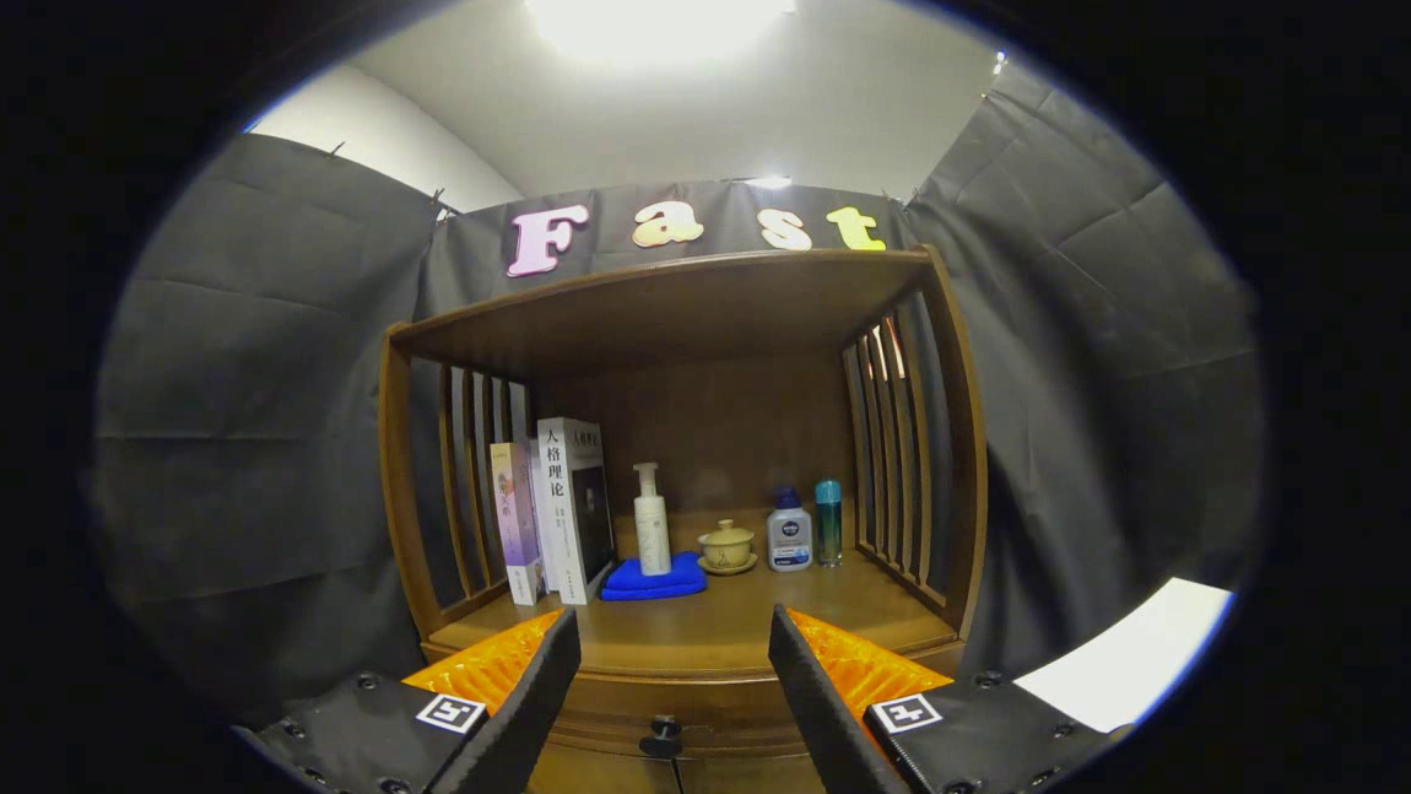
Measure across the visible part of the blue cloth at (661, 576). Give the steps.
Physical span ≈ 12.9 cm
Edge pixels: (604, 583), (703, 571)
Span in pixels = sqrt((703 - 604)^2 + (583 - 571)^2) = 100 px
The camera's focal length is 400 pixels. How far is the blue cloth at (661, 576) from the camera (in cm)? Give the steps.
Distance from the camera = focal length * physical span / span in pixels = 400 * 12.9 / 100 = 51.6 cm
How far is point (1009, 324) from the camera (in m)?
0.82
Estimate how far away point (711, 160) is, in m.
2.30
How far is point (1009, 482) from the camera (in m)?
0.78
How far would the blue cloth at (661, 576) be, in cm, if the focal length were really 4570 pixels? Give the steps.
Distance from the camera = focal length * physical span / span in pixels = 4570 * 12.9 / 100 = 589.5 cm
